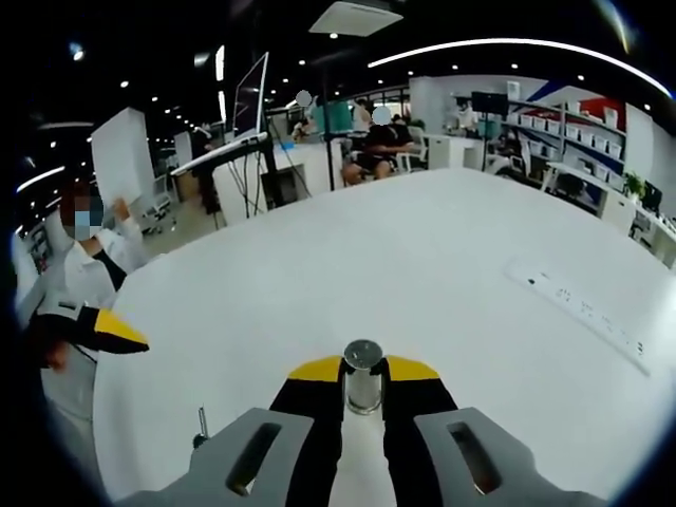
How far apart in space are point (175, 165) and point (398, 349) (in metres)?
5.243

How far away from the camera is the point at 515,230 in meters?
0.330

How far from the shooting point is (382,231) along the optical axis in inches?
13.87

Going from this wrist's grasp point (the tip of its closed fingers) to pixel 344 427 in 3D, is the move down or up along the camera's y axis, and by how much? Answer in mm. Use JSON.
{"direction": "down", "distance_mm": 55}

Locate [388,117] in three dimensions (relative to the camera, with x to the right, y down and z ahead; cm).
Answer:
(38.3, -148.3, 201.7)

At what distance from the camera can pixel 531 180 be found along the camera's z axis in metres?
2.902

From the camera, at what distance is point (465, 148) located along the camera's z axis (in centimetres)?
283.5

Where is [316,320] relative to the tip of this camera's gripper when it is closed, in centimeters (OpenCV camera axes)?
(-3.9, -0.1, 8.4)

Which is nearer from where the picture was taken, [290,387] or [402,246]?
[290,387]

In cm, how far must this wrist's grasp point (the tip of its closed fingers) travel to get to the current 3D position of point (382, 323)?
7.9

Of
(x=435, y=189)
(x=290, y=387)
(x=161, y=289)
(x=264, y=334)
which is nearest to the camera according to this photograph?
(x=290, y=387)

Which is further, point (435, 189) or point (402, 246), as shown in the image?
point (435, 189)

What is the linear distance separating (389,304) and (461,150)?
3396 mm

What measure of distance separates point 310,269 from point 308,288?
0.038m

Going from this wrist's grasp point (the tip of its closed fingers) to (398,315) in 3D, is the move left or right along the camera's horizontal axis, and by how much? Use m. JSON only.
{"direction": "right", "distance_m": 0.041}

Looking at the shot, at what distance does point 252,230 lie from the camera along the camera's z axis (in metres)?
0.402

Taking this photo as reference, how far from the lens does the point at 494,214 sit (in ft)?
1.276

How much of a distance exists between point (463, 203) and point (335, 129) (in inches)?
56.08

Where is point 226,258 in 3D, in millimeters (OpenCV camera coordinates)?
(-204, 1, 325)

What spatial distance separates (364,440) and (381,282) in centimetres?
16.9

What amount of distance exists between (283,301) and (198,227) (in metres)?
3.094

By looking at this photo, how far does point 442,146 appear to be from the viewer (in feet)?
8.904

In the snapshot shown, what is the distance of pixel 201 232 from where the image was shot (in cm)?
234.6

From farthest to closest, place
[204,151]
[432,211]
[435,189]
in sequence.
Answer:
[204,151] > [435,189] > [432,211]

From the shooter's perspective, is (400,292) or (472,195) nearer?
(400,292)

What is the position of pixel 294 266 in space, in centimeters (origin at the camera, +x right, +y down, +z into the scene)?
(-7.7, 1.2, 29.0)

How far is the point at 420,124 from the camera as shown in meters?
3.424
